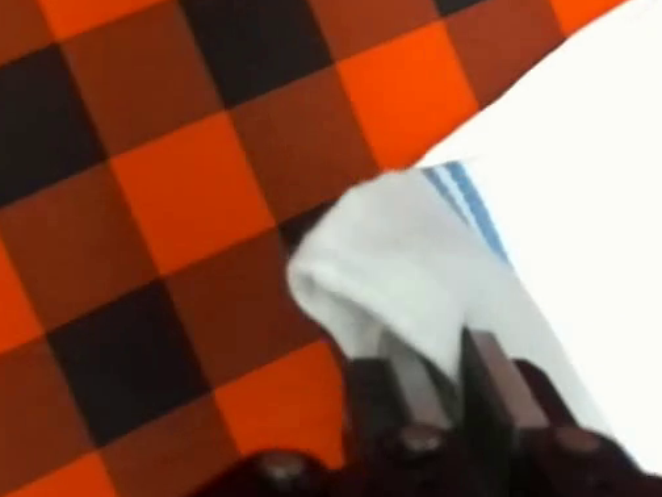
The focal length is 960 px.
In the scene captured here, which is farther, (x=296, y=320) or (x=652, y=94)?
(x=652, y=94)

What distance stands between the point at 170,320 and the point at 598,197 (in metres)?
0.151

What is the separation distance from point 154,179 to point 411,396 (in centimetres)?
17.3

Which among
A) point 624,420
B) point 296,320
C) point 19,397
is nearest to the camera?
point 19,397

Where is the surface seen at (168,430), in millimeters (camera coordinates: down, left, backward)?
(57, 51, -297)

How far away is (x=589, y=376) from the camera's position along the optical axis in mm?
329

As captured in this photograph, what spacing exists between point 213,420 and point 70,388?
0.046 meters

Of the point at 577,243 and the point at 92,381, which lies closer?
the point at 92,381

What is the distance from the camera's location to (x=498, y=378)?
0.153 metres

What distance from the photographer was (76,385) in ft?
0.953

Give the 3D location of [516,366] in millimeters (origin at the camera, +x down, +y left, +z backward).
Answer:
(19, -30, -160)

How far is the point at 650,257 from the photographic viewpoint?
1.115ft

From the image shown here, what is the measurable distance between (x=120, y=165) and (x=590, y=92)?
0.527 ft

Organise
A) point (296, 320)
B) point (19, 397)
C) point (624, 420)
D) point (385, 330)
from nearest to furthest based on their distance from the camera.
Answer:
point (385, 330) → point (19, 397) → point (296, 320) → point (624, 420)

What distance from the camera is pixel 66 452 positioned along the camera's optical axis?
288 mm

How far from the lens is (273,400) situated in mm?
306

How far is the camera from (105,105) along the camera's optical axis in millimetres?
299

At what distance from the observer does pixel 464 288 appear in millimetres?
174

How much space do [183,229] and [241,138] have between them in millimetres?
35

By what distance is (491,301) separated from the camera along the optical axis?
0.174 metres

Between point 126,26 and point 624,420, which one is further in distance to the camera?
point 624,420

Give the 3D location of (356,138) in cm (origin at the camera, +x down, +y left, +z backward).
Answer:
(-3.6, -0.8, -31.9)

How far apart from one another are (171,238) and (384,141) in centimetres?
7.7
